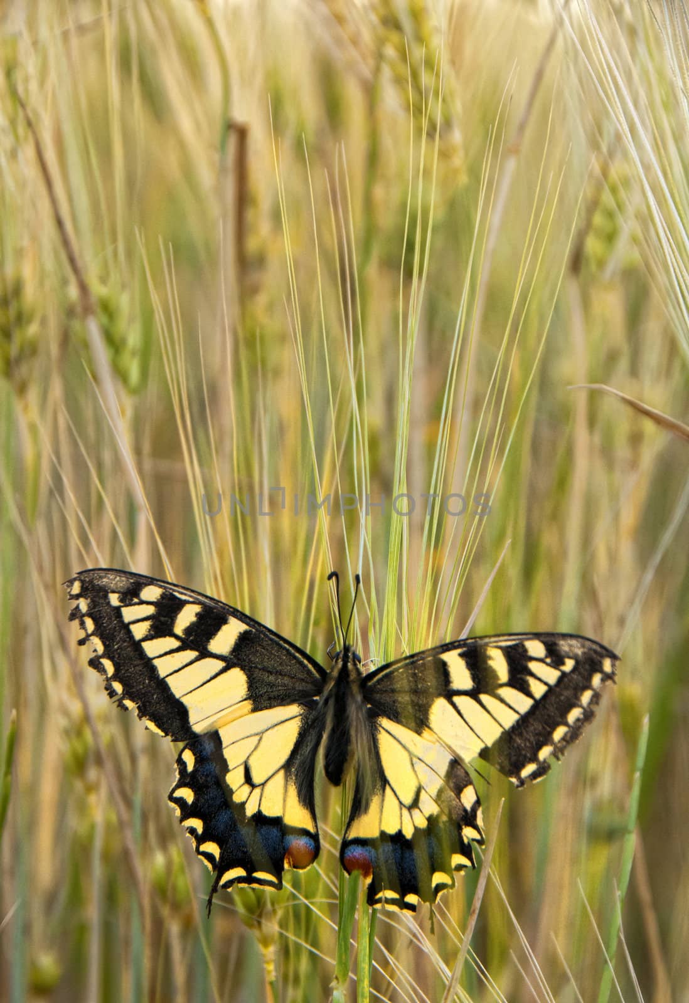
depth to the butterfly @ column 334, row 716	14 centimetres
